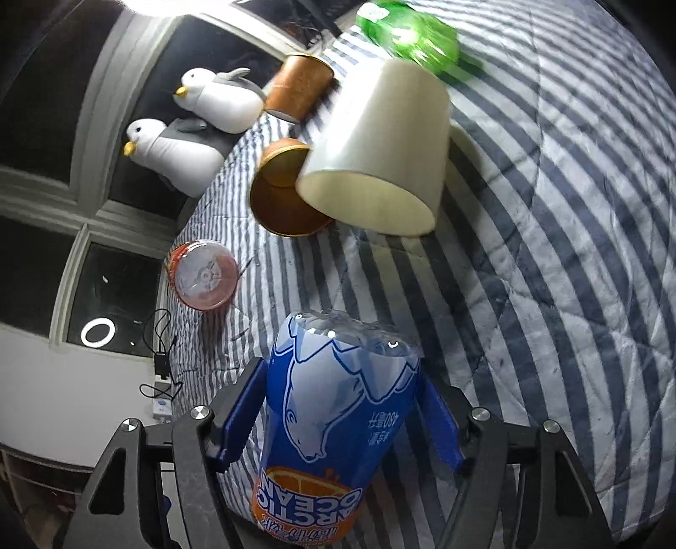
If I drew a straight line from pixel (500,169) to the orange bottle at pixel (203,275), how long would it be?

Approximately 11.9 in.

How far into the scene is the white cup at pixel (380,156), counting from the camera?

Approximately 3.8 in.

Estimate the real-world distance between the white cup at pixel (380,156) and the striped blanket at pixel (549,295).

Approximately 3.9 in.

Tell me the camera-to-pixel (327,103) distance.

Approximately 10.1 in.

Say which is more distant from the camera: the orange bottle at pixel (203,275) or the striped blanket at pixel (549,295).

The orange bottle.

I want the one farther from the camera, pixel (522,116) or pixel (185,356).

Pixel (185,356).

